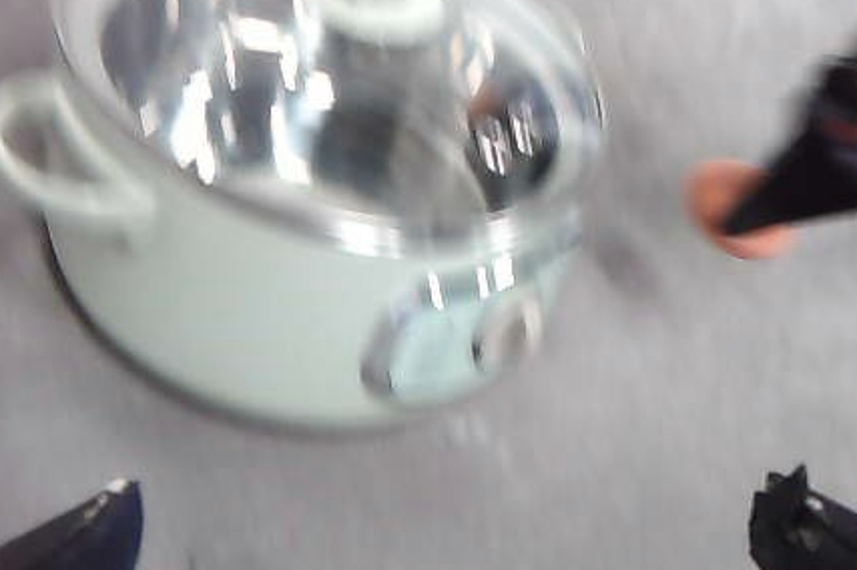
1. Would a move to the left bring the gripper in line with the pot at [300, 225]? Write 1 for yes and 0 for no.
1
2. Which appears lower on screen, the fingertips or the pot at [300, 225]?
The fingertips.
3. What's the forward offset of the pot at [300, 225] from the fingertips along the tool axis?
7.7 inches forward.
